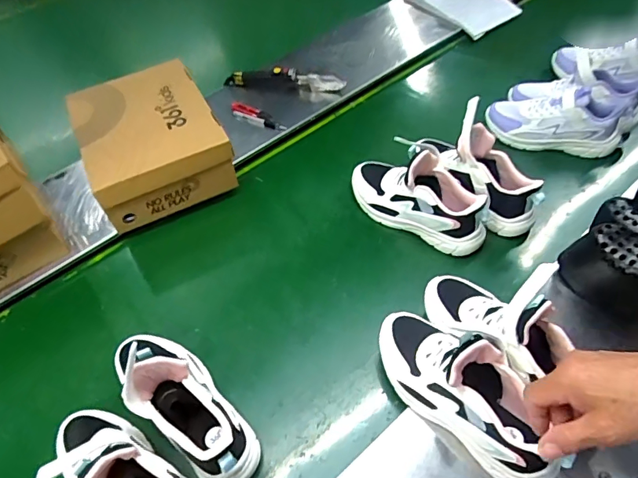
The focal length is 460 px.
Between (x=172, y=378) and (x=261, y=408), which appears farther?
(x=261, y=408)

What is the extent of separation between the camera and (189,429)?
566 millimetres

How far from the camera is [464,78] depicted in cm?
125.1

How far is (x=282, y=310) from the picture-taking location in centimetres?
72.3

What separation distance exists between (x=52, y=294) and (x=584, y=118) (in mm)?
1012

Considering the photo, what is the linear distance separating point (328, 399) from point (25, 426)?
44.6cm

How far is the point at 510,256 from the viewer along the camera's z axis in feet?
2.47

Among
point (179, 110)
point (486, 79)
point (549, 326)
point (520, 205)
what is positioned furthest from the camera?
point (486, 79)

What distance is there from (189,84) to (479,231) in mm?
603

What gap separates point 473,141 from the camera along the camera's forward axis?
0.77 m

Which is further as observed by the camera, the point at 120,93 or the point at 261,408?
the point at 120,93

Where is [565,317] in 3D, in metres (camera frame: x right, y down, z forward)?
(0.371, 0.119, 0.683)

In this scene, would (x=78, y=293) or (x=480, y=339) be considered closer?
(x=480, y=339)

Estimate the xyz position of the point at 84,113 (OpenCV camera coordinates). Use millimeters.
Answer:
(-446, -239, 864)

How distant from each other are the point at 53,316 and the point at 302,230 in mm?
449

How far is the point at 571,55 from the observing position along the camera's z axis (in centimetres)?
105.8

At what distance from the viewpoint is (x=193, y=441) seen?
0.56 m

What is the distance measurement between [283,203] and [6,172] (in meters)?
0.44

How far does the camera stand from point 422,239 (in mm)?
809

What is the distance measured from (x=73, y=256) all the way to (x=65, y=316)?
0.388 ft

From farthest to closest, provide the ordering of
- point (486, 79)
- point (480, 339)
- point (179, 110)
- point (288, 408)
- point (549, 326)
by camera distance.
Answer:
1. point (486, 79)
2. point (179, 110)
3. point (288, 408)
4. point (549, 326)
5. point (480, 339)

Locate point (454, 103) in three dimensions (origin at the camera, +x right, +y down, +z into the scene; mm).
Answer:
(391, -391, 1311)

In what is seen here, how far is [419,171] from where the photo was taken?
0.78m
